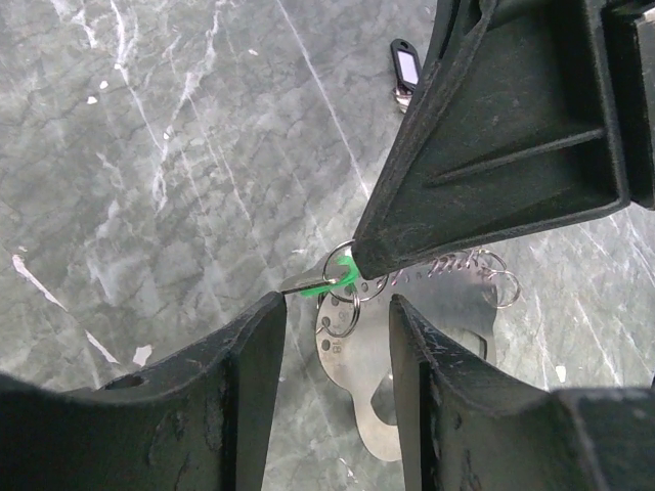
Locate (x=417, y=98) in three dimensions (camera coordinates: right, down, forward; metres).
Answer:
(0.027, -0.044, 0.131)

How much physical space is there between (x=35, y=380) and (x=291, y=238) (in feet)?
0.396

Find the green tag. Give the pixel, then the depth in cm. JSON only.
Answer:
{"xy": [337, 277], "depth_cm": 16.5}

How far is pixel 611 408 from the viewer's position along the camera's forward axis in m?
0.031

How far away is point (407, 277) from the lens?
246mm

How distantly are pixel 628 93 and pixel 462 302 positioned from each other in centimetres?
17.2

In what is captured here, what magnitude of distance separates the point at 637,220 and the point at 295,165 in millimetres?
309

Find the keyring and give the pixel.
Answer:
(384,381)

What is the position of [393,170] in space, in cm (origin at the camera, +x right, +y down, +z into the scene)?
(1.9, -2.2, 12.8)

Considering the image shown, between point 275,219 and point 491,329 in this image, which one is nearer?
point 275,219

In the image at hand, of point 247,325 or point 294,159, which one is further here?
point 294,159

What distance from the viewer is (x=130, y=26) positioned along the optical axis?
234mm

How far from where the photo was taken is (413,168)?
5.01 inches

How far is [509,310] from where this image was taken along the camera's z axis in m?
0.271

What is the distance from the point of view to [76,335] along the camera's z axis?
0.179m

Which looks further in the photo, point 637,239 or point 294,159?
point 637,239

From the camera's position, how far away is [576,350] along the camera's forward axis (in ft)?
0.929

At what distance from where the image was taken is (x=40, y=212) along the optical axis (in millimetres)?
189

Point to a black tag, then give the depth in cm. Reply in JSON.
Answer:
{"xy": [404, 65], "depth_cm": 30.4}

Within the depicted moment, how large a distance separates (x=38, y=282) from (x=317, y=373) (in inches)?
4.83
